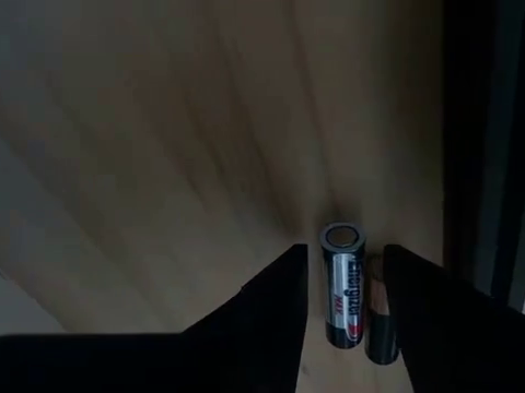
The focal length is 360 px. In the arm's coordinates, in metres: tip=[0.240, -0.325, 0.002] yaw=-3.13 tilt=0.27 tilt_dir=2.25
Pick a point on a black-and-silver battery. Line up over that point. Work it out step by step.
Black-and-silver battery: at (342, 238)
Going straight down, the gripper lands at: (344, 259)
Offset right in the image ≈ 0.000 m
Offset up in the image ≈ 0.007 m
Image right, in the arm's axes = (cos(yaw), sin(yaw)) = (cos(-3.13), sin(-3.13)) = (-1.000, -0.012)
Image up, in the arm's axes = (-sin(yaw), cos(yaw)) = (0.012, -1.000)
Move = offset right * image right + offset up * image up = 0.000 * (-1.000, -0.012) + 0.007 * (0.012, -1.000) = (0.000, -0.007) m
Goal = tip + move = (0.240, -0.325) + (0.000, -0.007) = (0.240, -0.332) m
Distance to move = sqrt(0.000^2 + (-0.007)^2) = 0.007 m
Already lined up (within 0.02 m)? 0.007 < 0.02, so yes
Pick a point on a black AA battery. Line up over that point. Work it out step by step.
Black AA battery: at (381, 345)
Going straight down, the gripper lands at: (344, 259)
Offset right in the image ≈ 0.016 m
Offset up in the image ≈ -0.041 m
Image right, in the arm's axes = (cos(yaw), sin(yaw)) = (cos(-3.13), sin(-3.13)) = (-1.000, -0.012)
Image up, in the arm's axes = (-sin(yaw), cos(yaw)) = (0.012, -1.000)
Move = offset right * image right + offset up * image up = 0.016 * (-1.000, -0.012) + (-0.041) * (0.012, -1.000) = (-0.016, 0.041) m
Goal = tip + move = (0.240, -0.325) + (-0.016, 0.041) = (0.224, -0.284) m
Distance to move = sqrt((-0.016)^2 + 0.041^2) = 0.044 m
Already lined up (within 0.02 m)? 0.044 >= 0.02, so no
